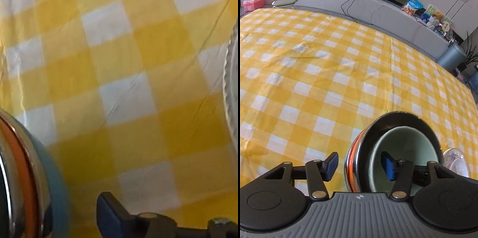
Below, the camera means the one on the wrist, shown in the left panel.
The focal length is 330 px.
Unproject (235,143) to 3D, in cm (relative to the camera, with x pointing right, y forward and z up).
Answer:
(5.9, 16.2, -1.2)

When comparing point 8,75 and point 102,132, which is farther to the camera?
point 8,75

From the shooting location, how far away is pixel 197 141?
0.182m

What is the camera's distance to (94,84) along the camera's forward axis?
8.27 inches

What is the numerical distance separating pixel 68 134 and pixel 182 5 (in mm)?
110

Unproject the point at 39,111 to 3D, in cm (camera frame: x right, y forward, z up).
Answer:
(-5.2, 21.7, 0.5)

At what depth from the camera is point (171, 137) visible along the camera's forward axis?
0.614 feet

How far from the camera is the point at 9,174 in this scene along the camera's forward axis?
0.345 ft

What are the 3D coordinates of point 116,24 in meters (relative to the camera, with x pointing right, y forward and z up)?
(0.000, 0.216, 0.062)

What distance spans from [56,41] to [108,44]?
0.040m

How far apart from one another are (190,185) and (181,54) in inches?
3.01

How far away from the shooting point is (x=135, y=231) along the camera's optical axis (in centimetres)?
9.6

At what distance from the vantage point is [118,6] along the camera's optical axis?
21.9 cm

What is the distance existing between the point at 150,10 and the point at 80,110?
0.079 metres

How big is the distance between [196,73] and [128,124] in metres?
0.050

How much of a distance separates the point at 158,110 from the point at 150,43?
43 mm

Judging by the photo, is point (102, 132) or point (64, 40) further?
point (64, 40)

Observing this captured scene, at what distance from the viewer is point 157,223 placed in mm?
94

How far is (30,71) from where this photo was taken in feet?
0.747

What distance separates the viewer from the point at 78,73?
215 mm
